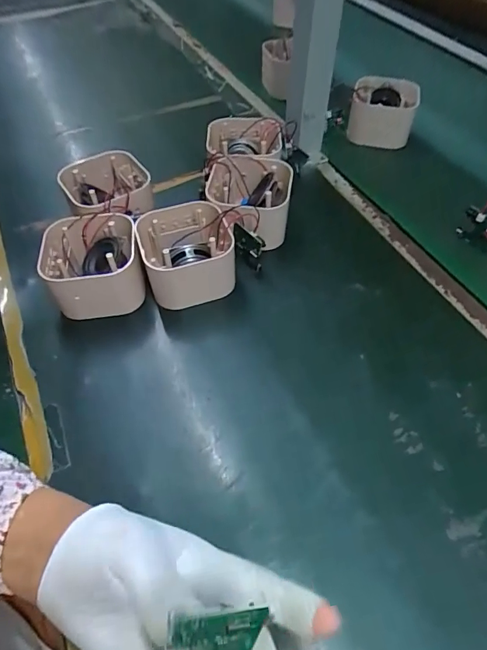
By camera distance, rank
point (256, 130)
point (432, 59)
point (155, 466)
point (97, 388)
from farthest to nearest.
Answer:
point (432, 59) > point (256, 130) > point (97, 388) > point (155, 466)

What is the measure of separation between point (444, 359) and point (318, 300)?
12.9 centimetres

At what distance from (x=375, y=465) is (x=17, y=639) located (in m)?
0.310

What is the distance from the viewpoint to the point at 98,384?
1.318ft

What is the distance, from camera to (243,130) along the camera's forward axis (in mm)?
542

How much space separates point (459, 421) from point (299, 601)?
8.38 inches

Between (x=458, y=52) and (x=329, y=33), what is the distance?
49.8 cm

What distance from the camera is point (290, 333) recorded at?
0.428 metres

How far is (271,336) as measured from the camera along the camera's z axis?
427 millimetres

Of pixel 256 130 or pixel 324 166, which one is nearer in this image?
pixel 256 130

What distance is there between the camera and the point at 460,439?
0.360m

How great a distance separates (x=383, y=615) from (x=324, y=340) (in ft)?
0.721

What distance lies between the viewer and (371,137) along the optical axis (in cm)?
63.5

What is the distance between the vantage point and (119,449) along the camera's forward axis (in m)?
0.362

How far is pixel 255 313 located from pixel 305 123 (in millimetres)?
277

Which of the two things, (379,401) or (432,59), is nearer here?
(379,401)

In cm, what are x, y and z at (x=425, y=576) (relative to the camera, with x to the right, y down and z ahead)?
(12.4, 17.1, 30.1)

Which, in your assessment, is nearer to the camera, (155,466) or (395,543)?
(395,543)

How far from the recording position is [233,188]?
51.5 centimetres

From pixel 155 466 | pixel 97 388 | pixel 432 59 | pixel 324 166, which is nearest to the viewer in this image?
pixel 155 466

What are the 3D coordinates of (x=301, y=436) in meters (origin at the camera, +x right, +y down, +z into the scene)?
(0.048, 0.092, 0.366)

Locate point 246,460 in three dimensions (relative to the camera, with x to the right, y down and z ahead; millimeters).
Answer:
(3, 109, 356)

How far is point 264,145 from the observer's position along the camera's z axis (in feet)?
1.715
